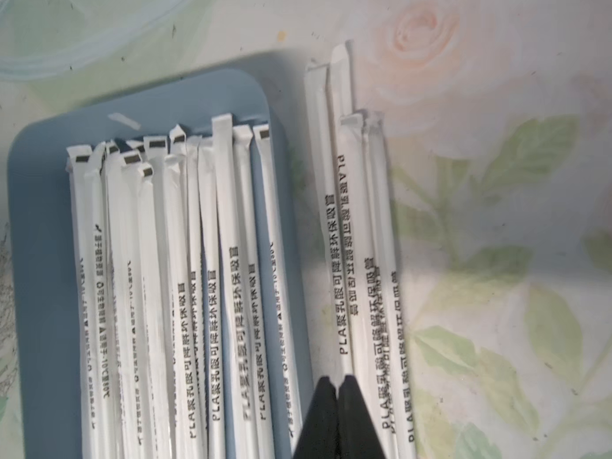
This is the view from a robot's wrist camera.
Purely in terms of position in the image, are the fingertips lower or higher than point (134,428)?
higher
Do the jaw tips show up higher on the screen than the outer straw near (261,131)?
no
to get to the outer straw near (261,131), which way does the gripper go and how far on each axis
4.3 cm to the left, 4.7 cm up and 13.2 cm forward
